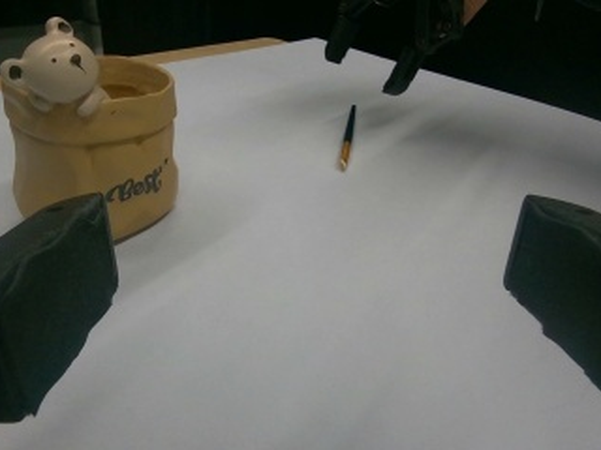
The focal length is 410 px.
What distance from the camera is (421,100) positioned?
506 millimetres

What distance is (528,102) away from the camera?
22.26 inches

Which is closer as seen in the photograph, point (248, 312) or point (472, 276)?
point (248, 312)

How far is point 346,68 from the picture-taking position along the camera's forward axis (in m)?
0.581

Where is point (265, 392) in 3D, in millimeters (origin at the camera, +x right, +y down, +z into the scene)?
(-14, 66, 158)

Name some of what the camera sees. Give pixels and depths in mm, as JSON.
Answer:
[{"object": "small bear", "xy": [57, 64], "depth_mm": 148}, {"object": "paintbrush", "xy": [346, 137], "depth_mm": 360}, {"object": "tan ceramic pot", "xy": [94, 149], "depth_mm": 178}]

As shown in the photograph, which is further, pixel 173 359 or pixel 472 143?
pixel 472 143

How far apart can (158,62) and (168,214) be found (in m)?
0.371

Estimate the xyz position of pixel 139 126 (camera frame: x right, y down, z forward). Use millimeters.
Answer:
(-75, -46, 188)

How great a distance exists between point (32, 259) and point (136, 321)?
124 mm

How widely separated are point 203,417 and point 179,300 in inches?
2.31

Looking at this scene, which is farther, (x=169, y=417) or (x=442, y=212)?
(x=442, y=212)

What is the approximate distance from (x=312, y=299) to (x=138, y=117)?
12.0cm

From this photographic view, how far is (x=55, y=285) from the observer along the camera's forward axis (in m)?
0.065

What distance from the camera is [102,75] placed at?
22.2cm

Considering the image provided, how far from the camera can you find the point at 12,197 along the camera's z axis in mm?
230

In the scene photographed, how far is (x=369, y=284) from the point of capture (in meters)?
0.219

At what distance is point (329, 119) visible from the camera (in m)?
0.411
